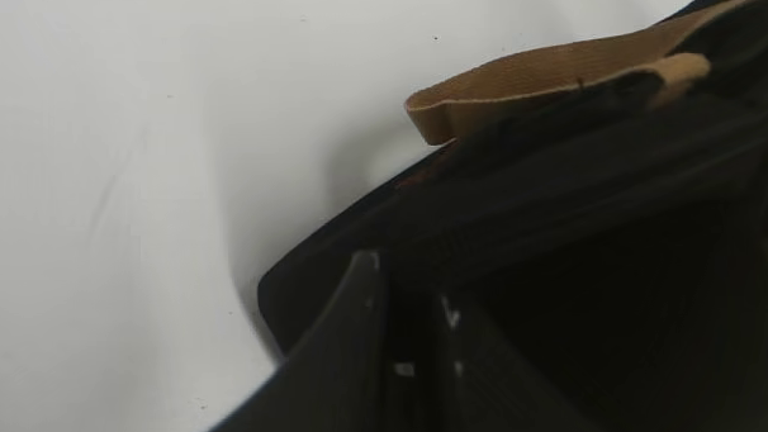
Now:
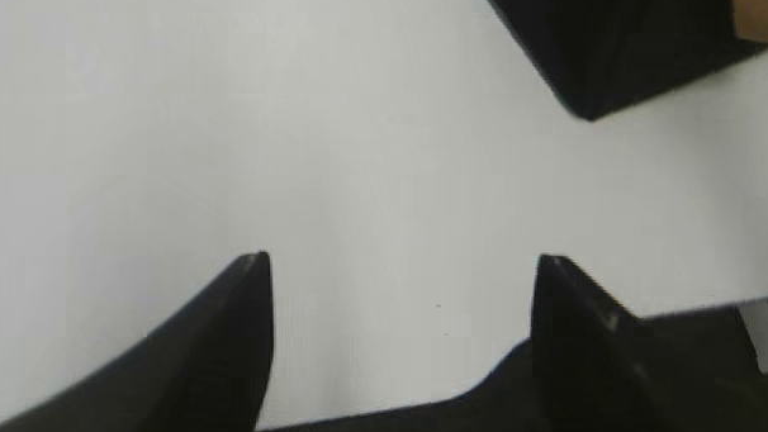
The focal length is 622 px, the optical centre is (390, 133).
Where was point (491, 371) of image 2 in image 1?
out of view
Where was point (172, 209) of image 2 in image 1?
out of view
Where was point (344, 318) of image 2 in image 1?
out of view
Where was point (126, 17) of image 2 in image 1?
out of view
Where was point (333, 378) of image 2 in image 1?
out of view
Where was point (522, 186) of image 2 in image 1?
out of view
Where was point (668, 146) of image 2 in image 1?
out of view
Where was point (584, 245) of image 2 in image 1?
out of view
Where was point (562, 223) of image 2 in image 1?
out of view
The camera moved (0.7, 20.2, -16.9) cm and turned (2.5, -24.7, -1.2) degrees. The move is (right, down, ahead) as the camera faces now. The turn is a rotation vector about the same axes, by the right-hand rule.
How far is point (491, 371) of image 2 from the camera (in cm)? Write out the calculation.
Match in image 1: out of view, so can't triangulate
Depth by eye ≈ 29.0 cm
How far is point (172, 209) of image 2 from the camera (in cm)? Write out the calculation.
Match in image 1: out of view, so can't triangulate
Depth by eye ≈ 31.1 cm
